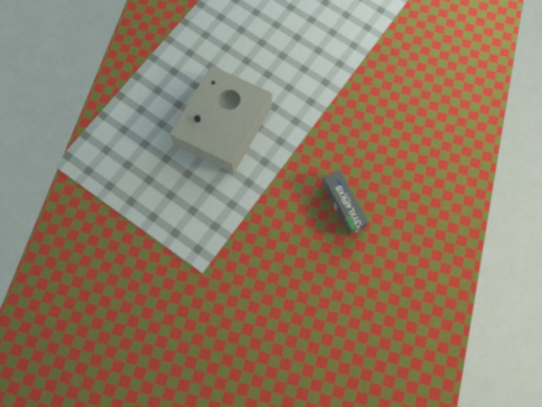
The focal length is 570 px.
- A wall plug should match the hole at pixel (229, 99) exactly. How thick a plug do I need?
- 38 millimeters
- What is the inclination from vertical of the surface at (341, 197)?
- 89 degrees
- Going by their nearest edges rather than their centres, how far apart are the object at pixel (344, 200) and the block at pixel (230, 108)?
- 143 millimeters
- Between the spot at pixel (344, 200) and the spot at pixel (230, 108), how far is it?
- 252 millimeters
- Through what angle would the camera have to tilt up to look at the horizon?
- 73 degrees
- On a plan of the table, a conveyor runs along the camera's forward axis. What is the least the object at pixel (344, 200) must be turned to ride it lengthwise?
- 27 degrees
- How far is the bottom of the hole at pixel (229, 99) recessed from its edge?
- 15 millimeters
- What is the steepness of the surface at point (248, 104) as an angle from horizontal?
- 0 degrees
